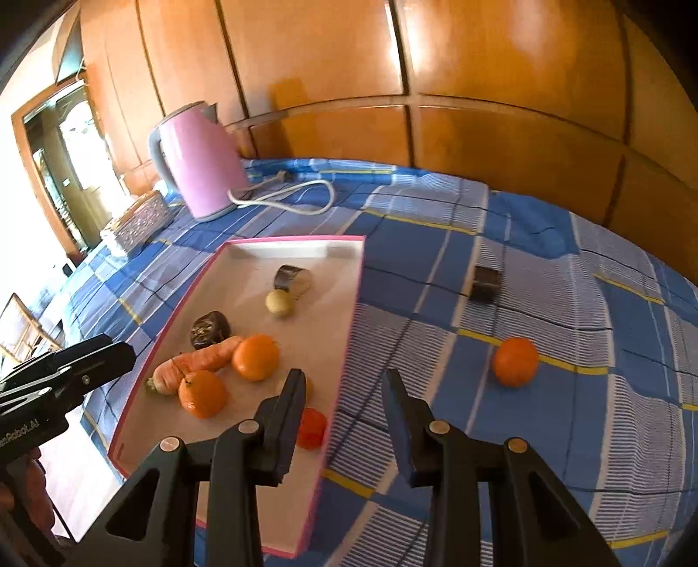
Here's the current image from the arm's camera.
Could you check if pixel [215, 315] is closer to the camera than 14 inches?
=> Yes.
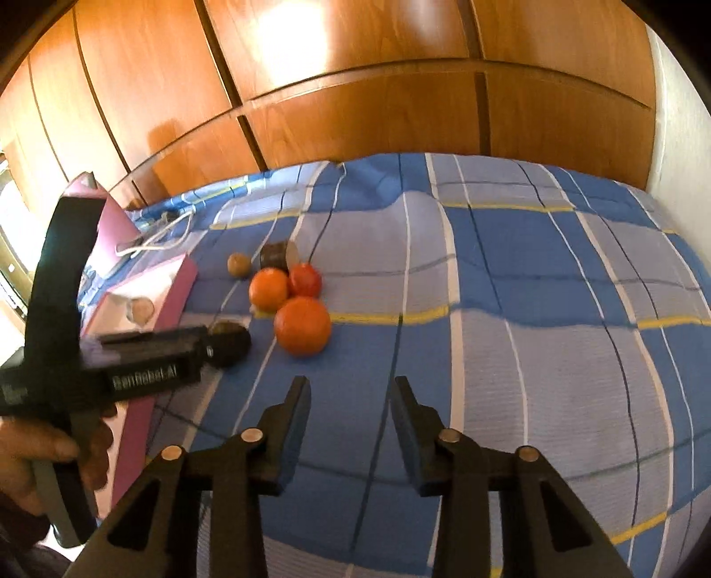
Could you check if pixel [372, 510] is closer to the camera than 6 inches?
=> Yes.
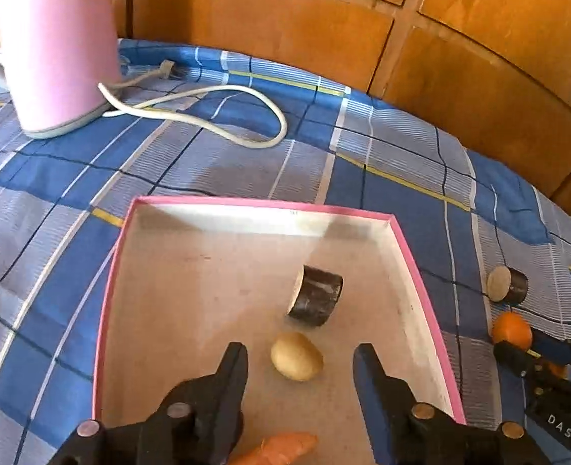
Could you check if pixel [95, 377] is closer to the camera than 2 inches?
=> No.
